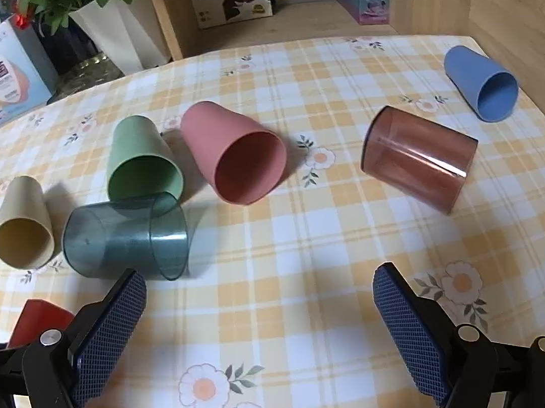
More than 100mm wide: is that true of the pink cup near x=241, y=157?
no

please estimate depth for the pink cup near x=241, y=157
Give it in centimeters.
30.9cm

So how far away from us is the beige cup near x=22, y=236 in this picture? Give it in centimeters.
29.0cm

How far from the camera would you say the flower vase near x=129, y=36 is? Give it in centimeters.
46.1cm

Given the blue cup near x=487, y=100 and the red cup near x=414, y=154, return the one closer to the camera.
the red cup

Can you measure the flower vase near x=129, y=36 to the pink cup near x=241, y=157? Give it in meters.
0.347m

